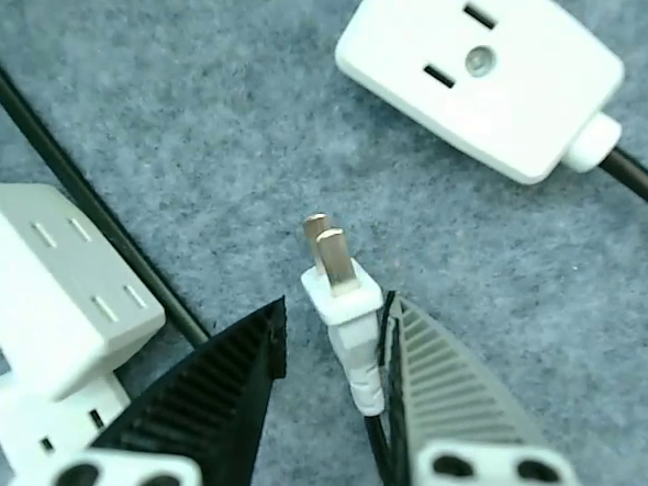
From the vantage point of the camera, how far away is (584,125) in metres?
0.095

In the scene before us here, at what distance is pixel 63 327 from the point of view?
10.2cm

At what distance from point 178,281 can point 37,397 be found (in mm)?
42

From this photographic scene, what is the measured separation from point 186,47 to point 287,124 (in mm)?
29

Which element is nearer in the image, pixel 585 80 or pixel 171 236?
pixel 585 80

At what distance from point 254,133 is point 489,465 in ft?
0.277

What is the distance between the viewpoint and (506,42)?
9.0 centimetres

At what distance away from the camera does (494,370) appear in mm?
134

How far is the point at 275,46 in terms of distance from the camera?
112 millimetres

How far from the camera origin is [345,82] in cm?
11.3

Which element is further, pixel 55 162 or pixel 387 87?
pixel 55 162

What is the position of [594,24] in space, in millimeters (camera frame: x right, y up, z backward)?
(57, 46, -105)

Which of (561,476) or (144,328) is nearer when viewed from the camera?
(561,476)

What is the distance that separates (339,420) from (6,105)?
12.0 centimetres

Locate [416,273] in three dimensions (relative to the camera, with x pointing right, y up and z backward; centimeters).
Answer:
(2.4, -0.8, -12.7)

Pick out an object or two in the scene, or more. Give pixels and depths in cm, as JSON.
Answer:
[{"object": "single socket", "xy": [479, 72], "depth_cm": 9.3}, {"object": "multi-outlet socket", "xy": [53, 293], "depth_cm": 10.2}, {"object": "white plug", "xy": [347, 337], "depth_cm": 11.9}]

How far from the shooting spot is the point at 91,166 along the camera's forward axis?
12.5 centimetres

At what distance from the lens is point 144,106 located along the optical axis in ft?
0.389
